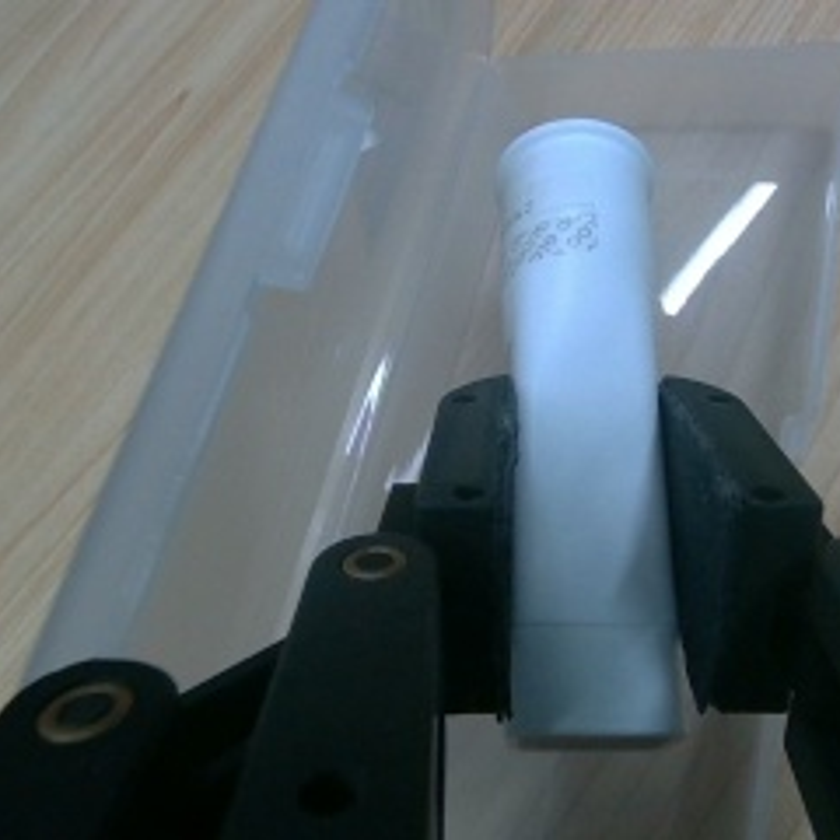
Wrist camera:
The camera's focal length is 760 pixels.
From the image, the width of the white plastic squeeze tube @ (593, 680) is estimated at 18 millimetres.
